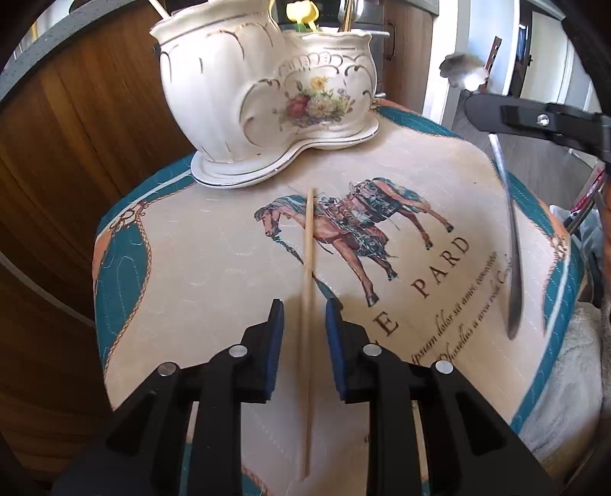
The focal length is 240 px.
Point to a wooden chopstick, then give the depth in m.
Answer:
[308, 290], 0.138 m

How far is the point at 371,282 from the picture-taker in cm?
13.7

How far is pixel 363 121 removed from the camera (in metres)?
0.188

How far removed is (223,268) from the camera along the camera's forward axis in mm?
151

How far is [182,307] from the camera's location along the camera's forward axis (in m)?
0.136

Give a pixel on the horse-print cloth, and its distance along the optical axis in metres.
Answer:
[213,267], 0.151 metres

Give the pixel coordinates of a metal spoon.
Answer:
[515,280]

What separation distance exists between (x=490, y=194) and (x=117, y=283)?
34.0 centimetres

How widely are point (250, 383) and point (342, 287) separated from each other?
85mm

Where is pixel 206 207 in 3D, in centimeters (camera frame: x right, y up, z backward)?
(-8.0, 3.5, -18.2)

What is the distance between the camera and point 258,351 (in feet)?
0.261

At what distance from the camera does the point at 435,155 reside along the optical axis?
20.3cm

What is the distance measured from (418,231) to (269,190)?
12.1 cm

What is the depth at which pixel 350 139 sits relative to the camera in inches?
7.35

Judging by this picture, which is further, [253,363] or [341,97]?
[341,97]

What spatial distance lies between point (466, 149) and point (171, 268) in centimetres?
32.4

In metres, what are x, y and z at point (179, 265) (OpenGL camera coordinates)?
(-0.089, -0.011, -0.153)

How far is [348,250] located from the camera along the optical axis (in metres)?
0.150

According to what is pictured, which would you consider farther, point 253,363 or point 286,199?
point 286,199

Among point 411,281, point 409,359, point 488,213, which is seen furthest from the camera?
point 488,213
